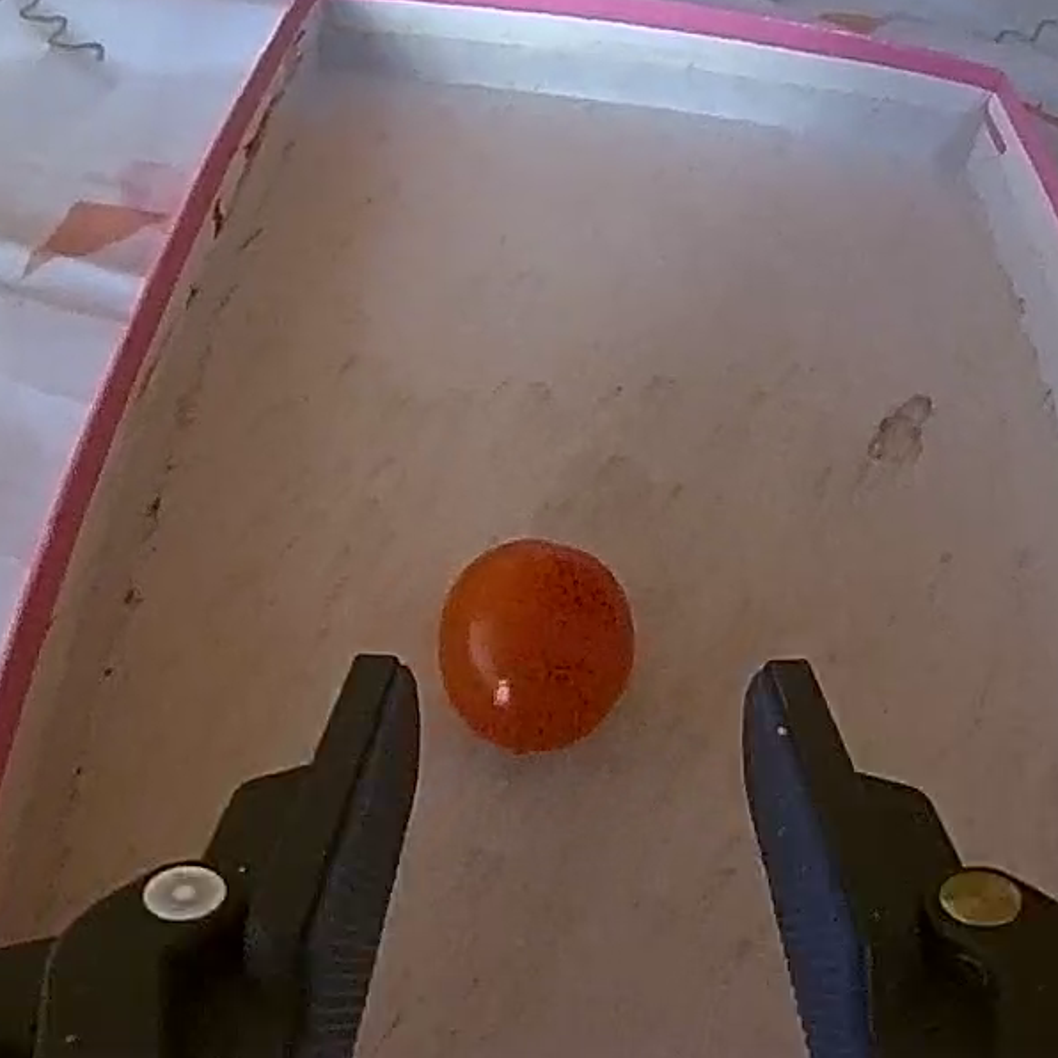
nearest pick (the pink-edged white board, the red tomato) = red tomato
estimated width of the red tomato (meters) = 0.028
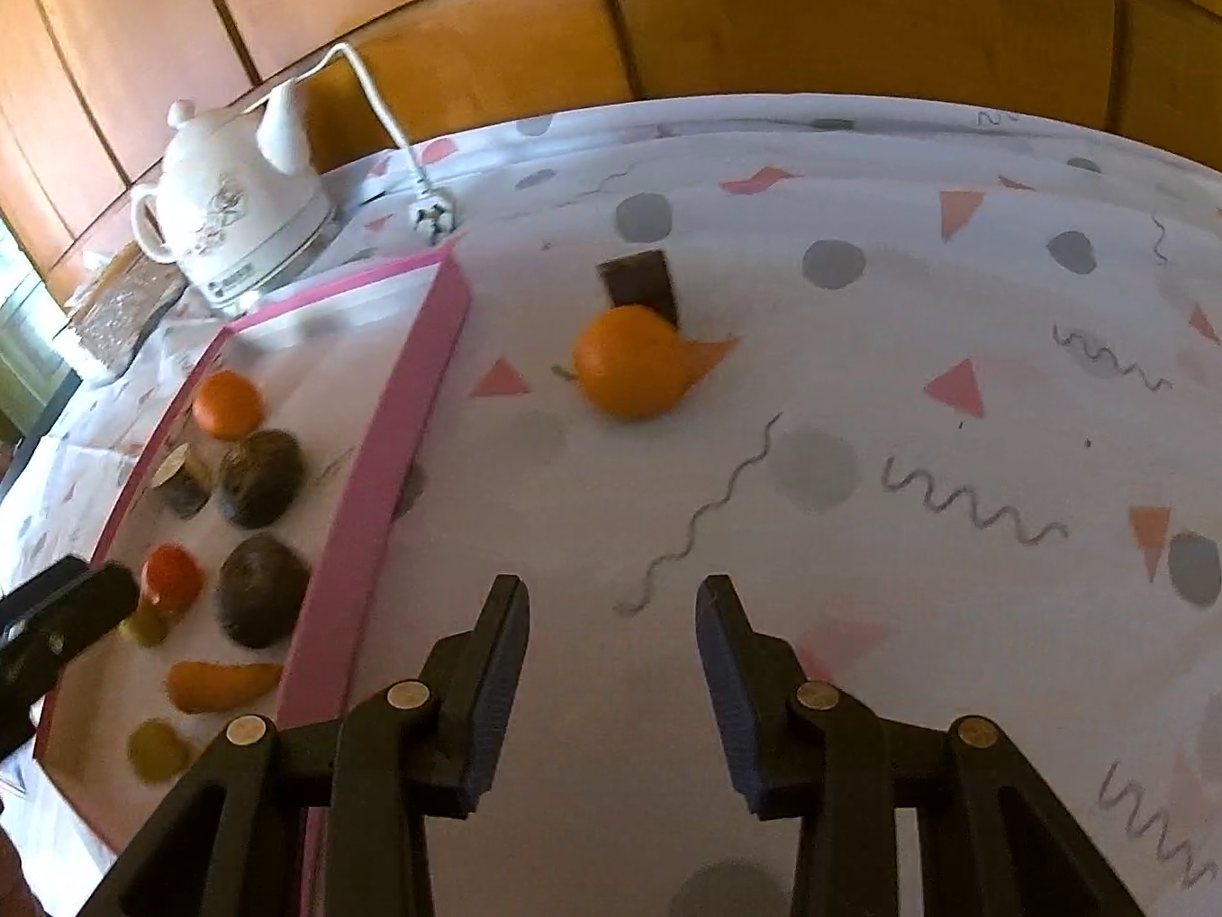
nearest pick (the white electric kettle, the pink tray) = pink tray
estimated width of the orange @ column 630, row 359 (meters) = 0.041
